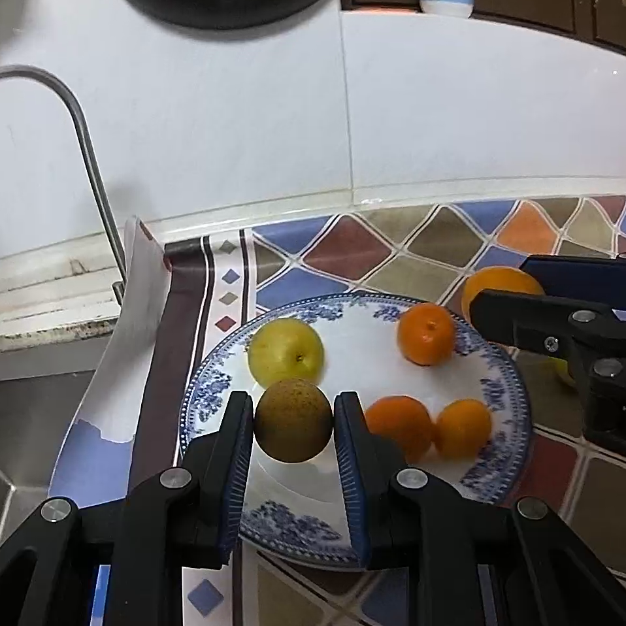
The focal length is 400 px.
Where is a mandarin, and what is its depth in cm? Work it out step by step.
Pixel: (425, 333)
Opposite edges: (424, 303), (428, 366)
Span in pixels = sqrt((428 - 424)^2 + (366 - 303)^2) = 63 px
Physical span: about 4.2 cm
Distance = focal length * physical span / span in pixels = 400 * 4.2 / 63 = 26.7 cm
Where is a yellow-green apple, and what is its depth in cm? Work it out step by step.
Pixel: (286, 351)
Opposite edges: (247, 356), (324, 348)
Span in pixels = sqrt((324 - 247)^2 + (356 - 348)^2) = 77 px
Physical span: about 4.8 cm
Distance = focal length * physical span / span in pixels = 400 * 4.8 / 77 = 24.9 cm
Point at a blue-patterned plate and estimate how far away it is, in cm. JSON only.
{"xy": [206, 387], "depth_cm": 25.9}
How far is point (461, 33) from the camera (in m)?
0.316
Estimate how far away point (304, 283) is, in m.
0.374
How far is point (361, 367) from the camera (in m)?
0.271
